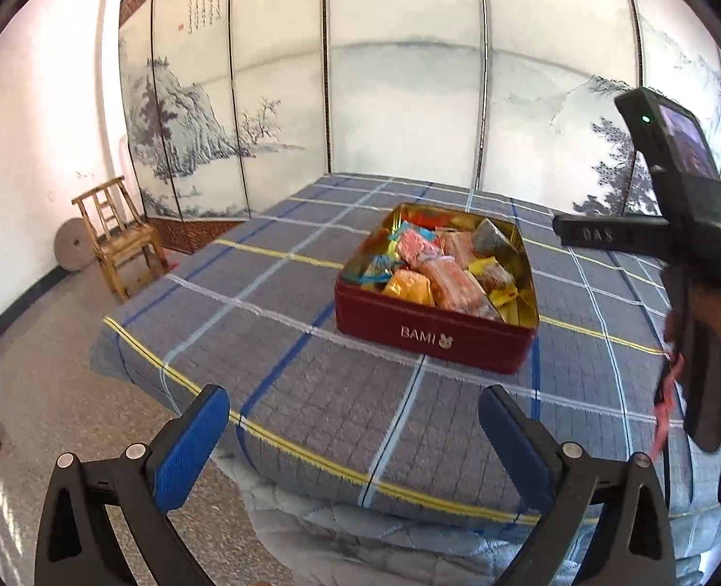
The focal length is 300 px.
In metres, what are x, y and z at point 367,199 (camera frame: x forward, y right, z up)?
(0.597, 0.015, 0.195)

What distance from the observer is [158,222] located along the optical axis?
1.55 m

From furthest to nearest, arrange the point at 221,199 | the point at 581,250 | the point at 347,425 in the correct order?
1. the point at 221,199
2. the point at 581,250
3. the point at 347,425

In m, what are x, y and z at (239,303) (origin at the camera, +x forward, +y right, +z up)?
(0.305, -0.133, -0.011)

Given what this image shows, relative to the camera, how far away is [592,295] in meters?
0.30

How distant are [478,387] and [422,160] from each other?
2.642ft

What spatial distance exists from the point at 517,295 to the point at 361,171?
790mm

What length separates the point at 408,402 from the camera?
201 millimetres

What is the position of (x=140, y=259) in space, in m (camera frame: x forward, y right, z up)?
(1.610, -1.499, 0.244)

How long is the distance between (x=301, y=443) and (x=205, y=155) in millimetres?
1436

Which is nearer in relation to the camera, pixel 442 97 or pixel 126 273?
pixel 442 97

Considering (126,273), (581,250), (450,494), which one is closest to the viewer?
(450,494)

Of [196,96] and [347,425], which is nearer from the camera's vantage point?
[347,425]

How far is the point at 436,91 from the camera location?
70.1 cm

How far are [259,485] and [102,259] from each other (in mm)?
1780

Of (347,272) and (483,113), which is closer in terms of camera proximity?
(347,272)

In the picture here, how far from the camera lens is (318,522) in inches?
7.63

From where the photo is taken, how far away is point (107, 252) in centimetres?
125.8

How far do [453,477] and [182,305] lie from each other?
326 mm

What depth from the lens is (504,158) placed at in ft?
2.41

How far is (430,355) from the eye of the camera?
0.776ft

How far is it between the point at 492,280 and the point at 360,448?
0.22 metres

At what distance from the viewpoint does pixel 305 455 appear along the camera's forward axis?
17.1cm
